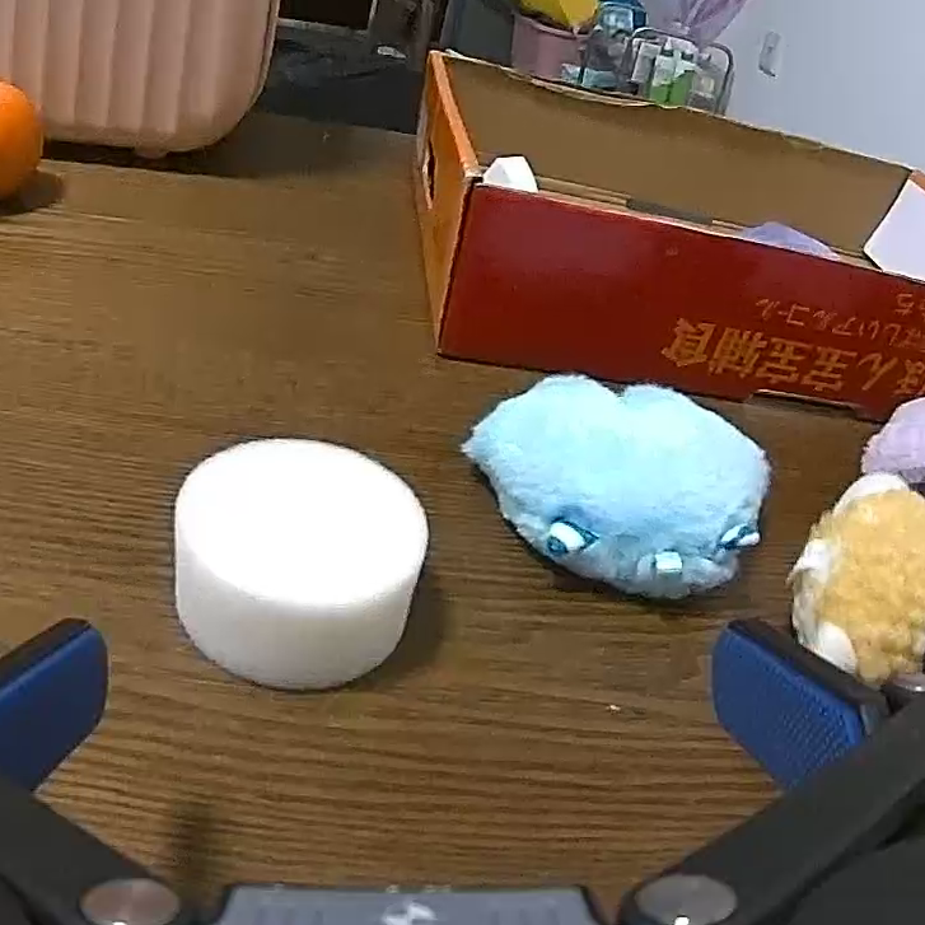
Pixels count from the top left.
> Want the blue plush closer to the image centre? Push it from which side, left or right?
right
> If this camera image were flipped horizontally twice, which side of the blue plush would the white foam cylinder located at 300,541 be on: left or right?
left
